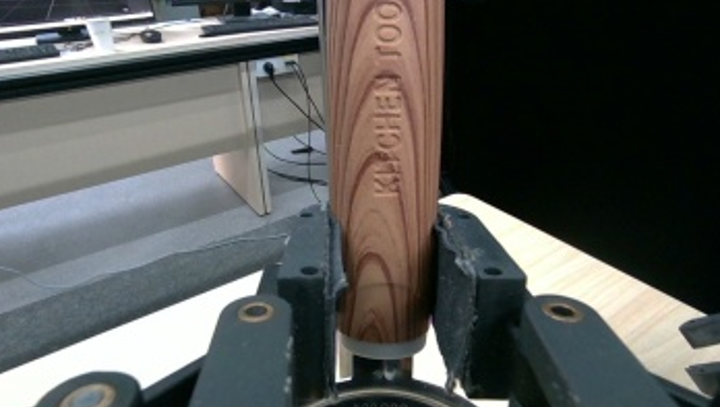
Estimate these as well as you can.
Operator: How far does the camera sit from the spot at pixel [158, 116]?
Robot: 1.649 meters
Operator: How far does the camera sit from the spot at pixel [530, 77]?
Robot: 1.205 meters
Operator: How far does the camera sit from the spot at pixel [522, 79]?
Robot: 1.228 meters
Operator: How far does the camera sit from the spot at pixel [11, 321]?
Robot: 1.504 meters
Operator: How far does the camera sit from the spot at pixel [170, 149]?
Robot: 1.730 meters
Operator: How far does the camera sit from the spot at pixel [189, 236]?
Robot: 1.977 meters
